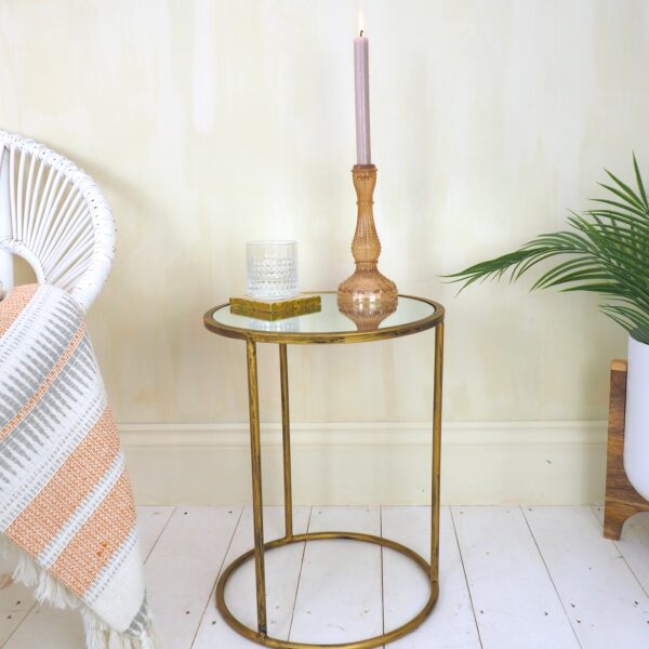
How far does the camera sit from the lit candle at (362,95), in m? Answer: 1.919 m
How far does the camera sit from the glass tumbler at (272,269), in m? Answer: 1.973 m
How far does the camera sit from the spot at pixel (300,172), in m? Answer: 2.320 m
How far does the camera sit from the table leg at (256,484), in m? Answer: 1.880 m
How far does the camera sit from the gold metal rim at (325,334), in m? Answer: 1.774 m
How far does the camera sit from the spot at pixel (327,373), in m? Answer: 2.397 m
